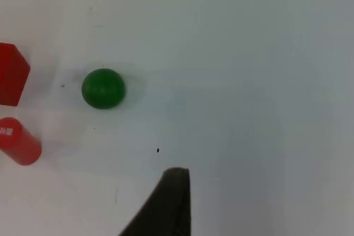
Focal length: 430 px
Side to side, the width of the green ball near (103, 88) is about 4.5 cm.
In this image, the depth of the cube near (2, 72) is roughly 43.1 cm.
The picture puts the green ball near (103, 88) at a depth of 44.1 cm.
The cylinder near (13, 141) has a depth from the camera of 38.8 cm.
